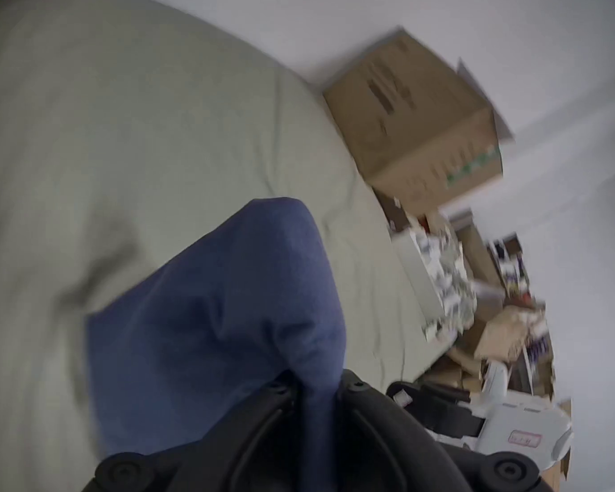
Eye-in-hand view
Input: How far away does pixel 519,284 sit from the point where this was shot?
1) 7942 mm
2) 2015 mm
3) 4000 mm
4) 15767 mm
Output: 2
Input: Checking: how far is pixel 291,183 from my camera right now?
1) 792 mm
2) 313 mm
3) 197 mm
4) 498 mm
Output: 4
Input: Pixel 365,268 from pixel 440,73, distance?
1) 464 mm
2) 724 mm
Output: 2
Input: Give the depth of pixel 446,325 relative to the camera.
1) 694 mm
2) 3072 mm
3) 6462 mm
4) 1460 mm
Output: 1
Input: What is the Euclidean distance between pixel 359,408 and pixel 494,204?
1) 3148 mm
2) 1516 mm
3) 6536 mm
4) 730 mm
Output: 1
